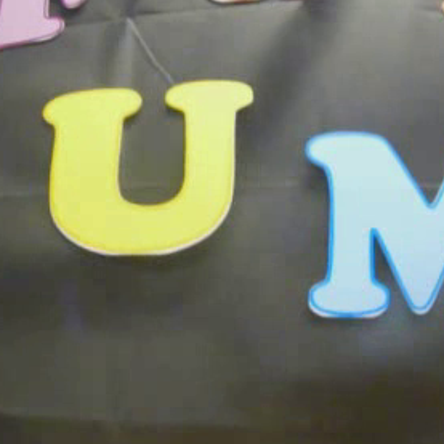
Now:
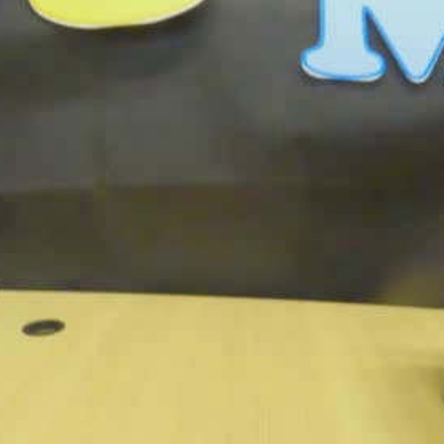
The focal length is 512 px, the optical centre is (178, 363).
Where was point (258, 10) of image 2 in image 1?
[270, 234]
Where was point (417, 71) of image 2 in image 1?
[420, 300]
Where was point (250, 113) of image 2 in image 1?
[257, 352]
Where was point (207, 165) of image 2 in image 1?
[214, 403]
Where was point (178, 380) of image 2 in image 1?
out of view
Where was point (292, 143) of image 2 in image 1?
[295, 382]
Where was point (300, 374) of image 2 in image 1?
out of view
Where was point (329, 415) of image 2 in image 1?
out of view
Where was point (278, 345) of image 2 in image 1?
out of view
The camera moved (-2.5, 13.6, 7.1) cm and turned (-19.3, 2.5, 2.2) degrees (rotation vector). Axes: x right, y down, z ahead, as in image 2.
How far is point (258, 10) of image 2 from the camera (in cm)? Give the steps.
In image 1: (270, 234)
Lens distortion: too large to triangulate
Depth by eye ≈ 58.5 cm
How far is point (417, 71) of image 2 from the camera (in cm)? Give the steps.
In image 1: (420, 300)
Lens distortion: too large to triangulate
Depth by eye ≈ 58.5 cm
